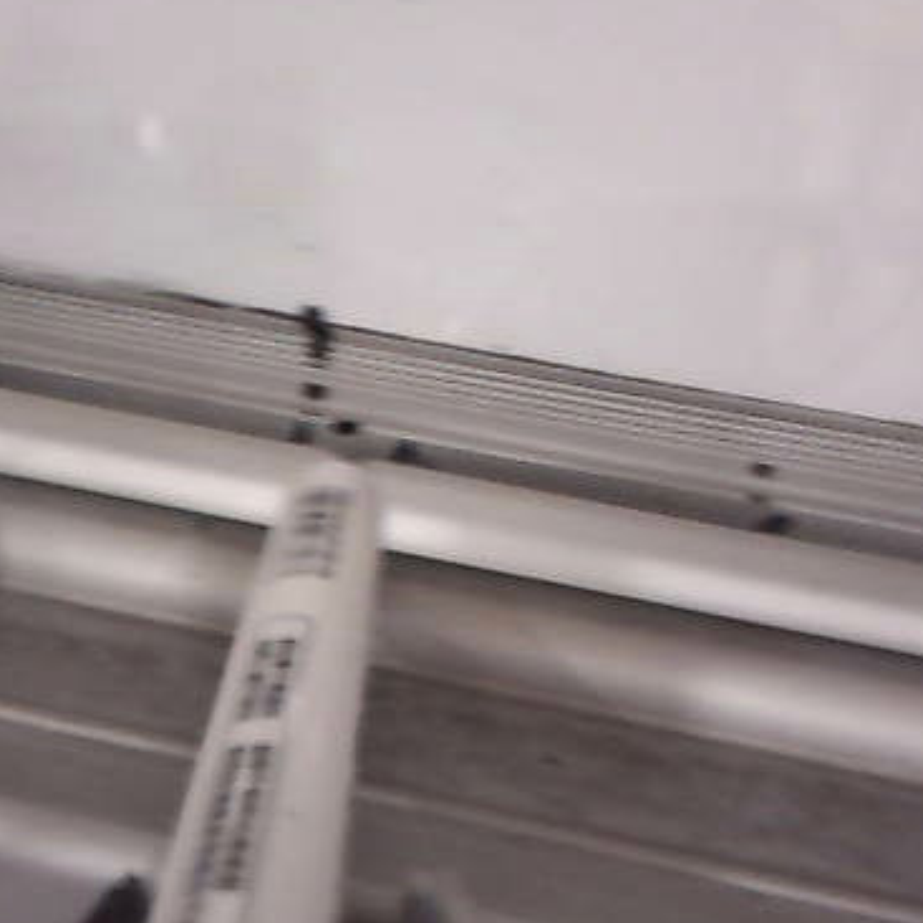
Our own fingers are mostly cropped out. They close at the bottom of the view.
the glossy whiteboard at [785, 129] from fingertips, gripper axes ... Right 5.7 centimetres, up 4.4 centimetres and forward 7.7 centimetres
